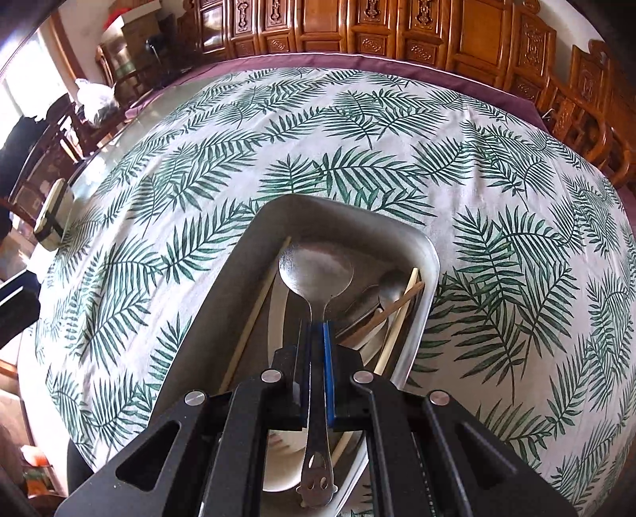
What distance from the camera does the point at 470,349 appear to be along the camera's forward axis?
0.509ft

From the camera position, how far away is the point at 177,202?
0.846 feet

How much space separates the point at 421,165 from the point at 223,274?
0.234m

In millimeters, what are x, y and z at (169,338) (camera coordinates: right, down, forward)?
(-131, 63, 184)

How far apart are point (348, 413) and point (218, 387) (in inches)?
5.23

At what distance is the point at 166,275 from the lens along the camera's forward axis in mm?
213

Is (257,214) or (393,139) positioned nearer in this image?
(257,214)

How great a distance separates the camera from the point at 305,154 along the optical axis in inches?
10.46

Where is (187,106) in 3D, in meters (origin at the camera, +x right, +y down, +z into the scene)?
(-0.296, -0.370, 0.413)

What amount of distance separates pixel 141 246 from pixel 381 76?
0.508m

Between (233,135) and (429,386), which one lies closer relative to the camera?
(429,386)

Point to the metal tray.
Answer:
(246,286)

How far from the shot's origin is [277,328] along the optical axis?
0.155 meters

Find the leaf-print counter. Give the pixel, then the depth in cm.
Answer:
[158,198], 26.9 cm

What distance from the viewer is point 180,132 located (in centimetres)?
35.2

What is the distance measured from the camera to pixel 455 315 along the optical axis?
16.8cm

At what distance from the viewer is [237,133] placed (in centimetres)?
31.0

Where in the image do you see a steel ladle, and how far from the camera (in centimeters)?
(315, 270), 13.9 centimeters

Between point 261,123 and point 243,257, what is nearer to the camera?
point 243,257

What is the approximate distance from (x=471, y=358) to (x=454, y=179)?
0.187 meters
